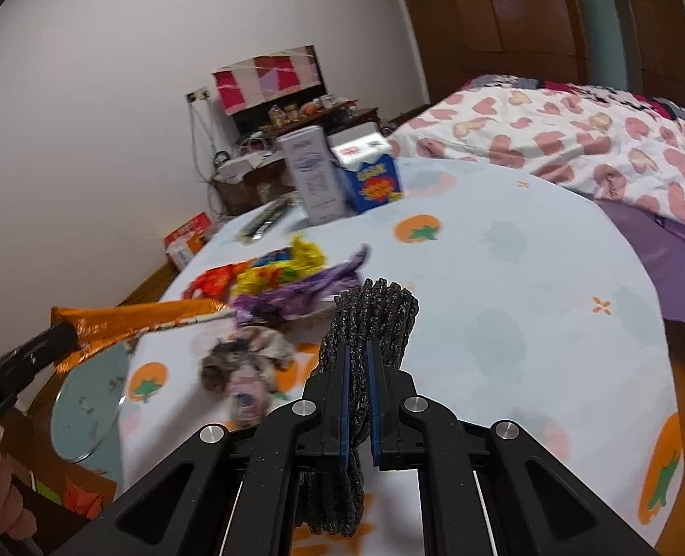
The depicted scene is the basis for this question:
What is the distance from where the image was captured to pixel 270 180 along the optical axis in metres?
1.810

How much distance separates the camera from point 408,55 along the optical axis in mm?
3097

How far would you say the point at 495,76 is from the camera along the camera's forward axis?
5.020ft

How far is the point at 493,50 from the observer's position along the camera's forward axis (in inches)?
85.45

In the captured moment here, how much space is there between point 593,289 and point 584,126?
2.919ft

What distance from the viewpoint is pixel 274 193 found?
187.4 centimetres

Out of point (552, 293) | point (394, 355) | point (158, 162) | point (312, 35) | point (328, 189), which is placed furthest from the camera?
point (312, 35)

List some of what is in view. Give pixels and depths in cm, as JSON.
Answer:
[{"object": "crumpled grey-pink scrap", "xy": [247, 368], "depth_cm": 21.2}, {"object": "orange wrapper", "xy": [140, 318], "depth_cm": 17.0}]

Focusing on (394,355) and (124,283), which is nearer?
(394,355)

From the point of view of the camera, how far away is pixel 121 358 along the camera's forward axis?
1.244ft

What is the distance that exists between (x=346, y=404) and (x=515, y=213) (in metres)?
0.312

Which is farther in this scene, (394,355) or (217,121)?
(217,121)

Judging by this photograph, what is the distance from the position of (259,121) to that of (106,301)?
168.6cm

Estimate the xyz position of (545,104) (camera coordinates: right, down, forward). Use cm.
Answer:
(77.1, -66.8, 79.5)

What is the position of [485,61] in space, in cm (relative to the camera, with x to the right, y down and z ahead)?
(155.6, -239.5, 234.7)

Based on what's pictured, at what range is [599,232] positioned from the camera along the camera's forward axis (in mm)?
224

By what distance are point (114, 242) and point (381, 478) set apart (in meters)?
2.104

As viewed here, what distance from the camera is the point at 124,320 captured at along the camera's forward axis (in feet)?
0.522
